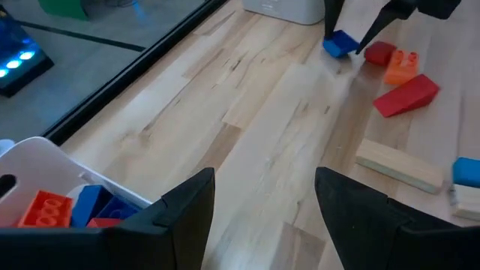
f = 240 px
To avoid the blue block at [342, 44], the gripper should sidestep left.
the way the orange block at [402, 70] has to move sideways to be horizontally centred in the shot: left.
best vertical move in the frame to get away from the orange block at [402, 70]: down
